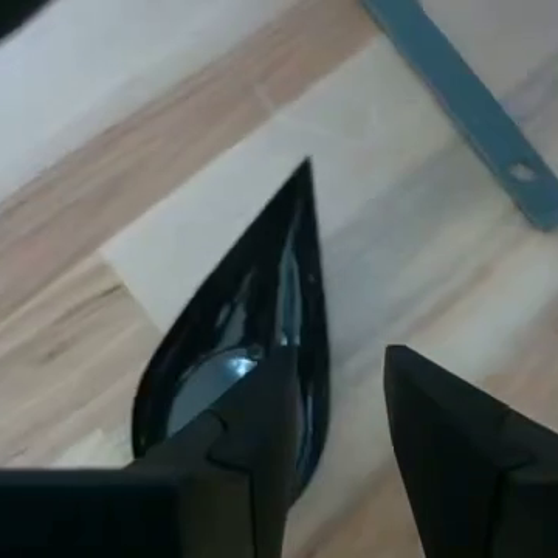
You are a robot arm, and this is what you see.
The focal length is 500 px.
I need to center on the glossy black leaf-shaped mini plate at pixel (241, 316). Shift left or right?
left

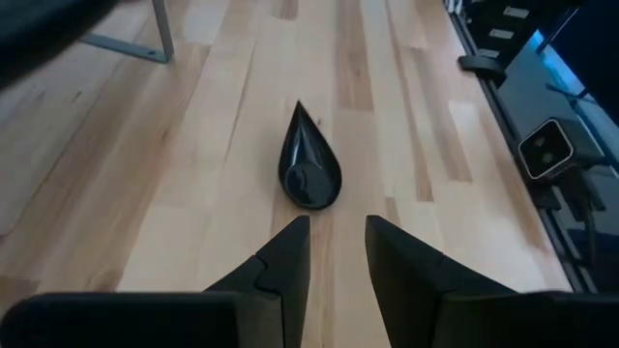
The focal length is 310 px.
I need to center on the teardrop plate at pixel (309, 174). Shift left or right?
left

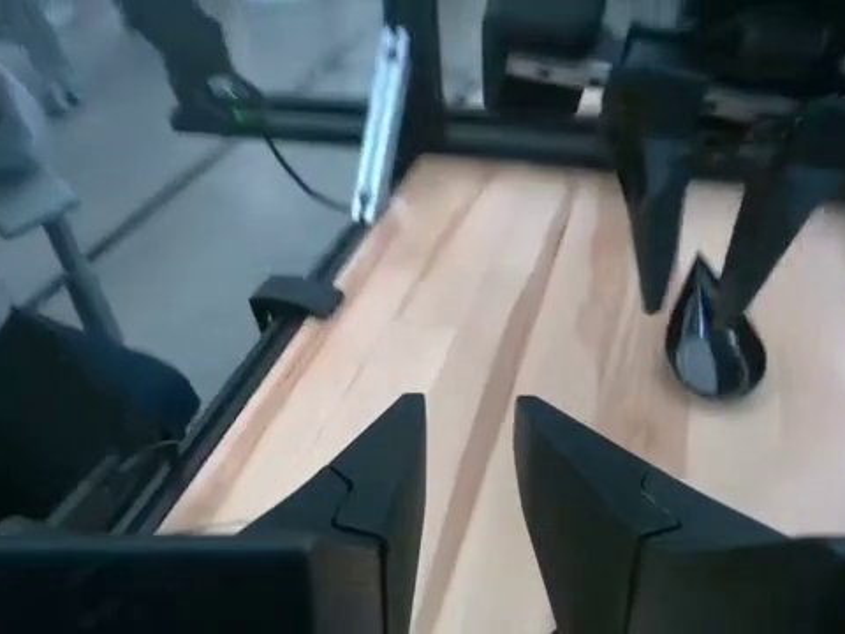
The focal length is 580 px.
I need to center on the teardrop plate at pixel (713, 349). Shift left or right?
right

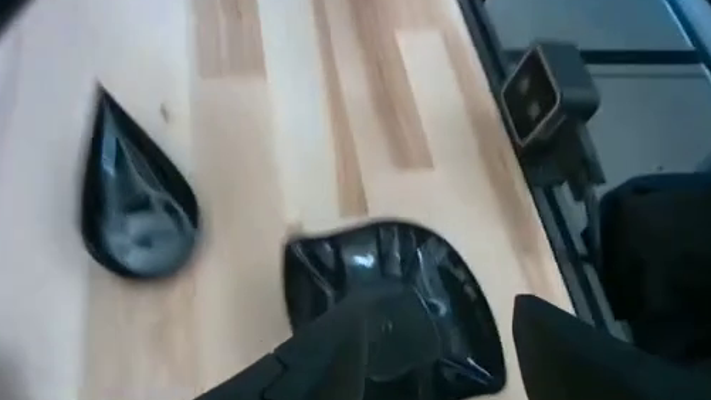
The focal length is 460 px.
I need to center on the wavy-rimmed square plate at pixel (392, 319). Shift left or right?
left

